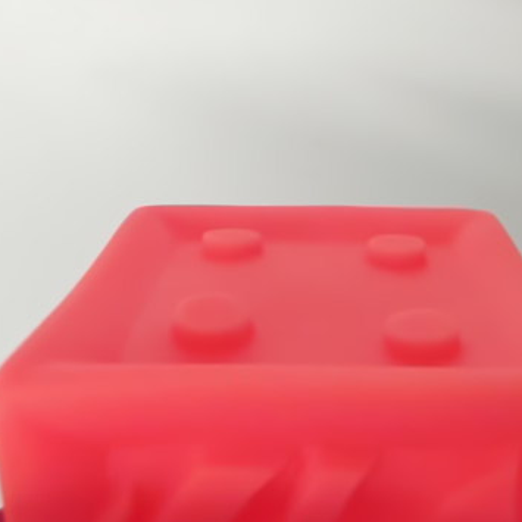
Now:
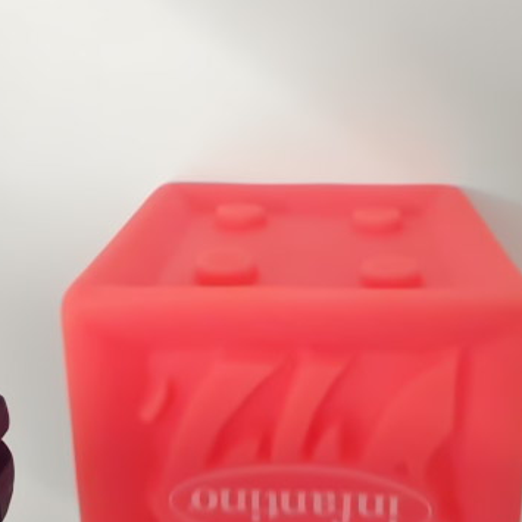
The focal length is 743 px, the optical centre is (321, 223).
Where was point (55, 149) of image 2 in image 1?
out of view
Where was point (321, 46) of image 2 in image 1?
out of view
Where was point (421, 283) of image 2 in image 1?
moved
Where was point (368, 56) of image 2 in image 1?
out of view
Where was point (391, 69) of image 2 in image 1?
out of view
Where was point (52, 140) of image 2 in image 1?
out of view
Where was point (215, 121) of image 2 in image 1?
out of view
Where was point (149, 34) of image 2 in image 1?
out of view
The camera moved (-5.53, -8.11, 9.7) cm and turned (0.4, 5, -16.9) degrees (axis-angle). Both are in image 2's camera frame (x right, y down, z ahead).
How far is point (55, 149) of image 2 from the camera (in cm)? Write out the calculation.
In image 1: out of view, so can't triangulate
Depth by eye ≈ 13.1 cm
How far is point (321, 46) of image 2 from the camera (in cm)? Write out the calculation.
In image 1: out of view, so can't triangulate
Depth by eye ≈ 12.6 cm
